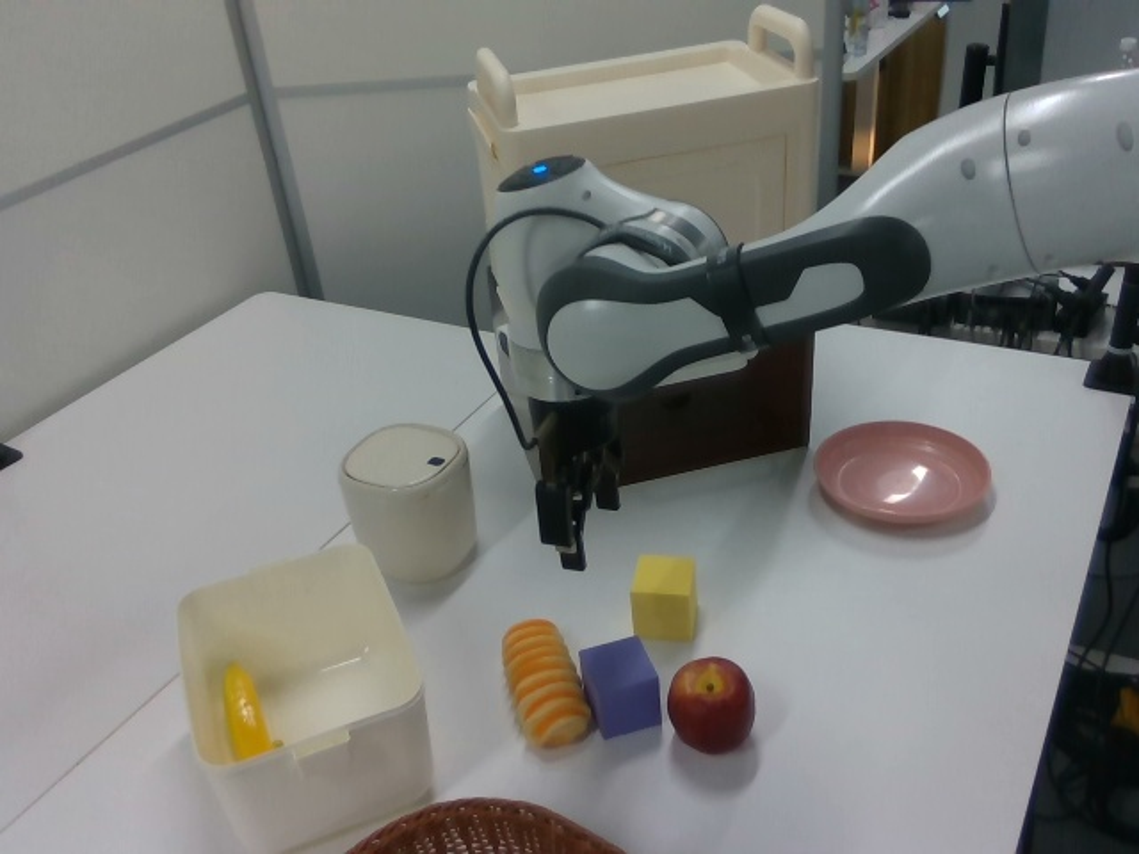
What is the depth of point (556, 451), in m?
0.889
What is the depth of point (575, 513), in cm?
91.1
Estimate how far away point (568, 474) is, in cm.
89.7
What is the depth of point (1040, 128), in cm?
60.1
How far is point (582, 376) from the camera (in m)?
0.715
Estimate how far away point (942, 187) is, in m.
0.621
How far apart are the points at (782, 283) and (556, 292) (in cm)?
14.9
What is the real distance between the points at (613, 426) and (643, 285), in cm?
23.0
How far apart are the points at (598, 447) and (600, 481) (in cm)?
11.4
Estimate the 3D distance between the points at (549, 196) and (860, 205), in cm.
23.1
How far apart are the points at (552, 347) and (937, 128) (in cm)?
27.1
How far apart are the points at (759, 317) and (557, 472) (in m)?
0.287
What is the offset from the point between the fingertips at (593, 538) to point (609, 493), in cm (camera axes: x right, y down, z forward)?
1.5, -3.9, 2.3
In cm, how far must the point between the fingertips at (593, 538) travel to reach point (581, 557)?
5.4
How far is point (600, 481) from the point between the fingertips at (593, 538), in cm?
5.4
